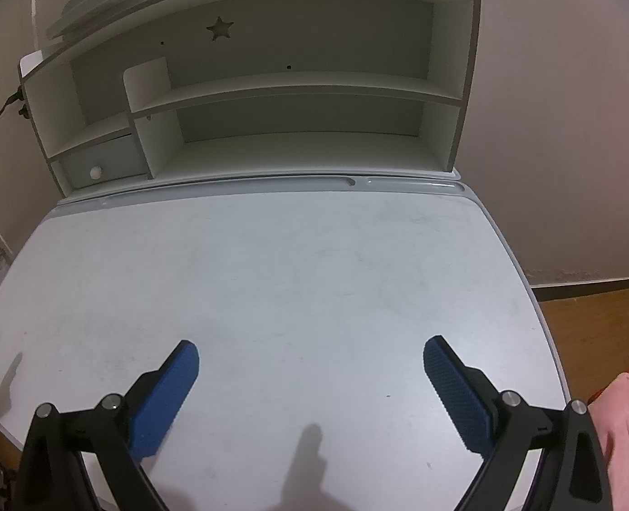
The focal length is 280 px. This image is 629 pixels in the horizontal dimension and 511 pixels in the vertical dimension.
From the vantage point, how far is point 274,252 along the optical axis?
269 mm

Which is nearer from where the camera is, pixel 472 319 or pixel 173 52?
pixel 472 319

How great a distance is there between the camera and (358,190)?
1.137 feet

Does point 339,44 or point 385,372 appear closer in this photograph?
point 385,372

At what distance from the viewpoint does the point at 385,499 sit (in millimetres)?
118

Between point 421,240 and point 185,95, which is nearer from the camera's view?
point 421,240

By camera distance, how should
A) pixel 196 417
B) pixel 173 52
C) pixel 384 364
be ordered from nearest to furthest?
pixel 196 417
pixel 384 364
pixel 173 52

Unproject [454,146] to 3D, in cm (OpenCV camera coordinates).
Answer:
(22.3, -17.4, 37.9)

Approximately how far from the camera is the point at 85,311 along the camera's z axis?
212mm

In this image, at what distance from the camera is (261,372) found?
184 millimetres

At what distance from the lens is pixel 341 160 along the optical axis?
0.41m

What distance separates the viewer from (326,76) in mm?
373

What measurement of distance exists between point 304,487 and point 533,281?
114.3cm

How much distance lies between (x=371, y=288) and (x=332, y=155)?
26.6 cm

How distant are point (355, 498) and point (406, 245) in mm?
233

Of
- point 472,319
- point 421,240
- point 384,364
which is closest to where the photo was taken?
point 384,364

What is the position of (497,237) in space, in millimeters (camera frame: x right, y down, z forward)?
(222, -24, 286)

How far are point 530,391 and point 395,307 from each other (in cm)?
14.5

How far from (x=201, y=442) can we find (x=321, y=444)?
81 mm

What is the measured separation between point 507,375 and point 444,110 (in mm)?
408

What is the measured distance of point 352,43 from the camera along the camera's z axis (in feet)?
1.27

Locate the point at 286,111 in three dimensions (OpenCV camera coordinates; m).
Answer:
(-0.053, -0.274, 0.479)

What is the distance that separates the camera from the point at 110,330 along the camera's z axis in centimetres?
20.1
